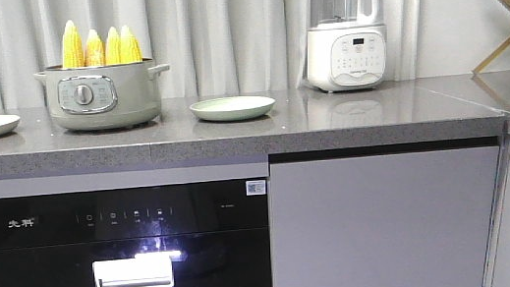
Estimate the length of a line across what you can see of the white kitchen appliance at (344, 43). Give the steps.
Physical size ~ 20.8 cm
Opposite edges: (308, 43), (385, 43)
Size in pixels = 385 - 308 = 77 px
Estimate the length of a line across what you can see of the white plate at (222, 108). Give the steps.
Physical size ~ 19.0 cm
Opposite edges: (190, 108), (270, 108)
Size in pixels = 270 - 190 = 80 px
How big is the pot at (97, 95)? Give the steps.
Physical size ~ 23.6 cm
Opposite edges: (47, 100), (159, 91)
Size in pixels = sqrt((159 - 47)**2 + (100 - 91)**2) = 112 px
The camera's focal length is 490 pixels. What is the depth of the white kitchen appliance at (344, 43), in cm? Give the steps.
Distance from the camera = focal length * physical size / size in pixels = 490 * 20.8 / 77 = 132.4 cm
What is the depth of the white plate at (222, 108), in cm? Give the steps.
Distance from the camera = focal length * physical size / size in pixels = 490 * 19.0 / 80 = 116.4 cm
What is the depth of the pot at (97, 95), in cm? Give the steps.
Distance from the camera = focal length * physical size / size in pixels = 490 * 23.6 / 112 = 103.2 cm
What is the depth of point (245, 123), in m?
1.05
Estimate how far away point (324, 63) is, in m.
1.33
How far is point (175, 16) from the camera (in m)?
1.46
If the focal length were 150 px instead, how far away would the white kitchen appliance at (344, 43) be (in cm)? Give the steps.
Distance from the camera = focal length * physical size / size in pixels = 150 * 20.8 / 77 = 40.5 cm
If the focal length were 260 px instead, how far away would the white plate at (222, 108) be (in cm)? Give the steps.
Distance from the camera = focal length * physical size / size in pixels = 260 * 19.0 / 80 = 61.8 cm
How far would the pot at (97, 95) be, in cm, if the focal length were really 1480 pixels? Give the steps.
Distance from the camera = focal length * physical size / size in pixels = 1480 * 23.6 / 112 = 311.9 cm
